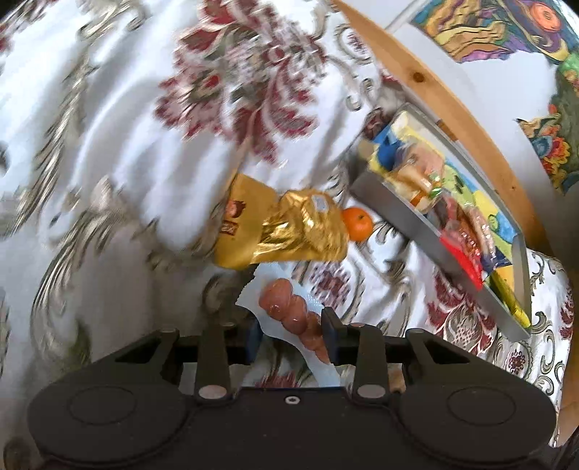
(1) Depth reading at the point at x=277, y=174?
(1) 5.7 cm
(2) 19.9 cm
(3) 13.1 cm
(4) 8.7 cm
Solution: (2) 19.9 cm
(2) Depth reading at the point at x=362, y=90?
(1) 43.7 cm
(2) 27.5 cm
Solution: (2) 27.5 cm
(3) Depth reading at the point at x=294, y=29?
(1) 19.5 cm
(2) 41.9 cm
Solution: (1) 19.5 cm
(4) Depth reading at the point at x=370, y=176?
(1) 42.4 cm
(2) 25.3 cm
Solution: (2) 25.3 cm
